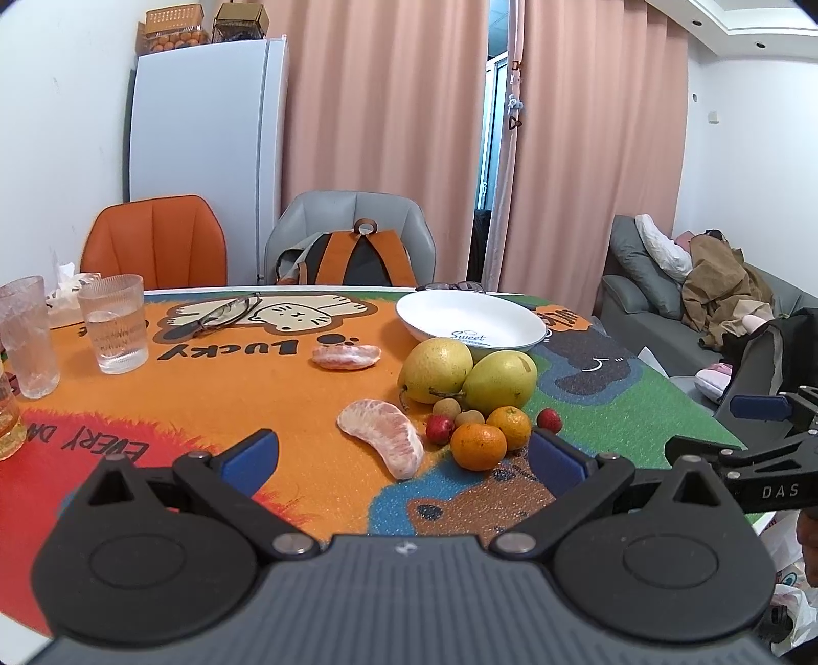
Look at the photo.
Of the orange chair and the empty white bowl, the one in front from the camera's view is the empty white bowl.
The peeled pomelo segment is approximately 0.04 m in width.
Along the camera's viewing axis, the peeled pomelo segment is 0.29 m out.
The backpack lies at roughly 0.93 m from the camera.
